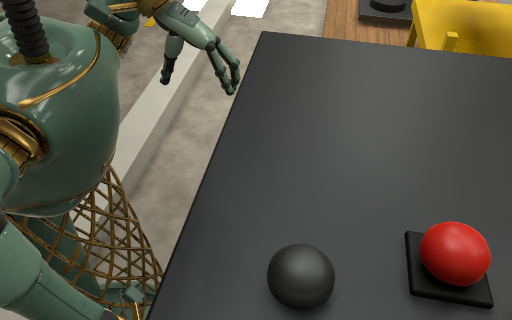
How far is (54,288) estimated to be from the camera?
0.422m

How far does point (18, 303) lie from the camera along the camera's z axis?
0.393 m

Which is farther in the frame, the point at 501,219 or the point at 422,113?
the point at 422,113

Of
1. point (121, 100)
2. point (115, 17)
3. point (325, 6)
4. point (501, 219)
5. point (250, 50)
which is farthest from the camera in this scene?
point (325, 6)

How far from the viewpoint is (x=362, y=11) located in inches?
127.58

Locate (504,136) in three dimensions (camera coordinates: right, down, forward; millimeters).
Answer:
(636, -60, 1087)

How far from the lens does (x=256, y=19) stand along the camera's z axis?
3.548 meters

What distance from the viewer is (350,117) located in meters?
1.129

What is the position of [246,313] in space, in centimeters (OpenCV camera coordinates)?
(-1.6, 25.7, 71.1)

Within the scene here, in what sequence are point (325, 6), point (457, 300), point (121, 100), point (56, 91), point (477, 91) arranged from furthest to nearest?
point (325, 6) → point (121, 100) → point (477, 91) → point (457, 300) → point (56, 91)

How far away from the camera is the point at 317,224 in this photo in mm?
856

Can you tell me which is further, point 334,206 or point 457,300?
point 334,206

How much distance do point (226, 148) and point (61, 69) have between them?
458mm

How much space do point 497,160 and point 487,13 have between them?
2043mm

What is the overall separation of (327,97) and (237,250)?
57.5 cm

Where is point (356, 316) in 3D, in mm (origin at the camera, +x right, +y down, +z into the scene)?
(169, 263, 713)

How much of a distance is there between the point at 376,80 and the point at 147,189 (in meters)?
1.261

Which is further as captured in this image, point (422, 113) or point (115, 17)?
point (422, 113)

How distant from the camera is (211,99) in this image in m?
2.663

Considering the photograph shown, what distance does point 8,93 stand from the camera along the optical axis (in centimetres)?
59.3

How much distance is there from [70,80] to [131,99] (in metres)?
2.076

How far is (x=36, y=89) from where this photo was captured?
0.607m

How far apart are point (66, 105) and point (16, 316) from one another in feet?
3.725
